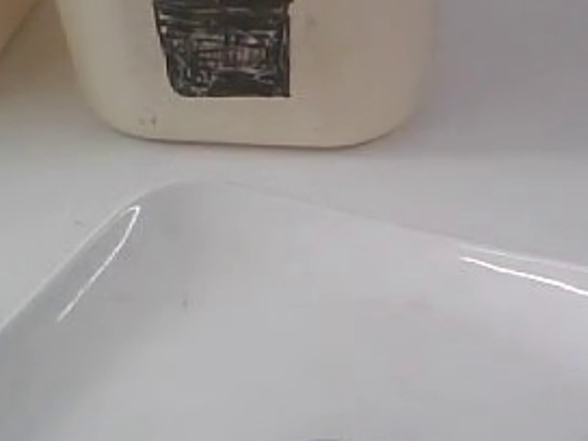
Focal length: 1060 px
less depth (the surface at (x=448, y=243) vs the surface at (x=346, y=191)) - the surface at (x=448, y=243)
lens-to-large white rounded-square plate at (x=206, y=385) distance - 356 millimeters
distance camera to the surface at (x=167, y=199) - 425 millimeters
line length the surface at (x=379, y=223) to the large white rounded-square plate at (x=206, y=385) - 91 millimeters
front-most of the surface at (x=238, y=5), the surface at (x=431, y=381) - the surface at (x=431, y=381)
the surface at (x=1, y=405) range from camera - 351 millimeters
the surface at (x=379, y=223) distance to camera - 397 millimeters
